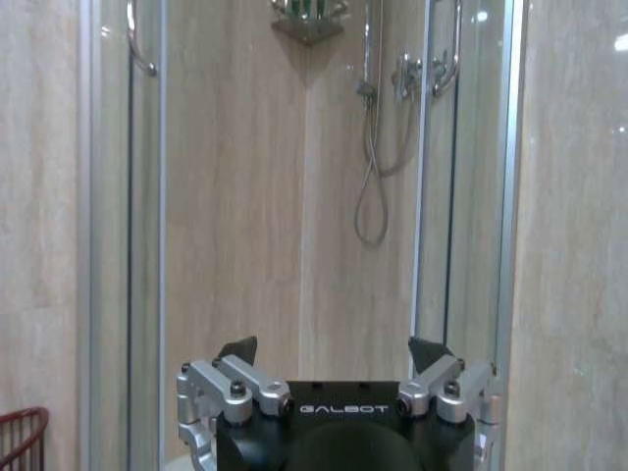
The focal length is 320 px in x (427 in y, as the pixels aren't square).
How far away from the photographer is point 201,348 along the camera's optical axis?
3.777 feet

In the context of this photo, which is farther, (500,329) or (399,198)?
(399,198)

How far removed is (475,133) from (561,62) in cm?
23.0

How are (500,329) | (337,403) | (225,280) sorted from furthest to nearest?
1. (225,280)
2. (500,329)
3. (337,403)

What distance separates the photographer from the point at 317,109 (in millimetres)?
1410

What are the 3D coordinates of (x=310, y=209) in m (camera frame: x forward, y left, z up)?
(1.431, 0.037, 0.109)

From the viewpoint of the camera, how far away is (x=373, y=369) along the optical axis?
1.192 meters

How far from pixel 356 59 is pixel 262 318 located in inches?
34.28

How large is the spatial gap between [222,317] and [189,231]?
0.276 metres

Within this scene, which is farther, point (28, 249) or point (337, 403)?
point (28, 249)

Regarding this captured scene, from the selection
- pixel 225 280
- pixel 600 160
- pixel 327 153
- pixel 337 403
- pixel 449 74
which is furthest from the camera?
pixel 327 153

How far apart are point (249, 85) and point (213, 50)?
0.162 meters

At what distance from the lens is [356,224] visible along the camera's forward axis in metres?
1.249

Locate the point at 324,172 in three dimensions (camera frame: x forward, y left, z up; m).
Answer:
(1.375, -0.023, 0.225)

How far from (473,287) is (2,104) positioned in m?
1.281

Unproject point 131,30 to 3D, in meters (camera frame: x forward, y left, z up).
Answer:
(0.572, 0.336, 0.285)

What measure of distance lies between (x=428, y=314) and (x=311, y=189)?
64.7cm

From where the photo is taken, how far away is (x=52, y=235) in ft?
2.743

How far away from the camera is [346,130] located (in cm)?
128.8

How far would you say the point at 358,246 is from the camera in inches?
48.99

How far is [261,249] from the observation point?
1.323 m

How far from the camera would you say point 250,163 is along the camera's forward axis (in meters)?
1.269

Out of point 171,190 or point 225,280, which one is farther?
point 225,280
